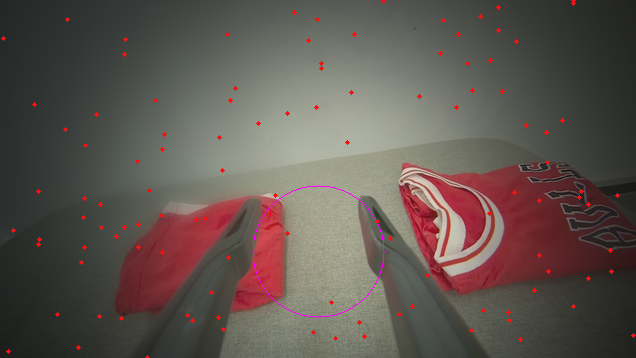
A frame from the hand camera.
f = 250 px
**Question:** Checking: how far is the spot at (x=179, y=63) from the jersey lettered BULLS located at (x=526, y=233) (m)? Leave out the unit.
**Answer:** 0.720

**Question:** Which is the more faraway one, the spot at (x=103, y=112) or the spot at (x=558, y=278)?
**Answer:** spot at (x=103, y=112)

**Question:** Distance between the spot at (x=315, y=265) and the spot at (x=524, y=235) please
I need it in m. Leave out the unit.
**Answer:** 0.195

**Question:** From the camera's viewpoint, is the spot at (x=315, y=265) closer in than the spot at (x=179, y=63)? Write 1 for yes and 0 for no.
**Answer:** 1

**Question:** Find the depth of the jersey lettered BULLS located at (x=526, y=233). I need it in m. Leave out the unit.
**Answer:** 0.210

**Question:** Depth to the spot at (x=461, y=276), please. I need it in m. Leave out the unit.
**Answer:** 0.187

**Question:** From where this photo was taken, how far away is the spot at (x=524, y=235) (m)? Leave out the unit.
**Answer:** 0.209

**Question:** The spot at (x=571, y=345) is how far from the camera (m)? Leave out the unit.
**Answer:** 0.161

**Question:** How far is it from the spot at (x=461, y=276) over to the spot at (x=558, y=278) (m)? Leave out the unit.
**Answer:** 0.095

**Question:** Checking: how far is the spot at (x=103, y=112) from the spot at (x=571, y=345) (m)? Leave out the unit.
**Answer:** 0.946

